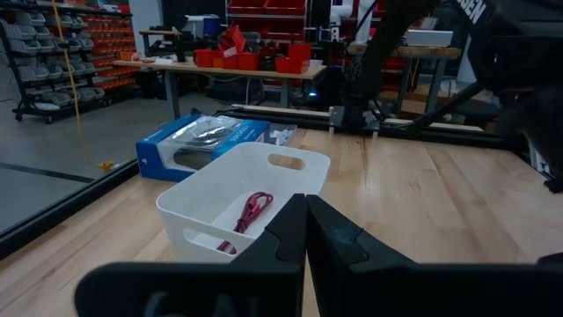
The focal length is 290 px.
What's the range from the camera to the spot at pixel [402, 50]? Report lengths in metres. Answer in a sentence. Measured from the camera, the spot at pixel [402, 50] is 2.013 metres away.
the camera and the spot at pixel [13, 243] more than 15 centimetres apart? yes
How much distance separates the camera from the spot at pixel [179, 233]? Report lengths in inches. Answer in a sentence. From where the picture was taken, the spot at pixel [179, 233] is about 10.5 inches away.
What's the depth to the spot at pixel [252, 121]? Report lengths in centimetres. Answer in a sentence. The spot at pixel [252, 121] is at a depth of 57.9 centimetres.
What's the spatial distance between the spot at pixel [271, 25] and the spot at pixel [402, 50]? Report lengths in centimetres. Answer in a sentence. The distance separating the spot at pixel [271, 25] and the spot at pixel [402, 50] is roughly 295.5 centimetres.
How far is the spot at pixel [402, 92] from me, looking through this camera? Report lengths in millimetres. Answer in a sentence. Measured from the camera, the spot at pixel [402, 92] is 2992 millimetres away.
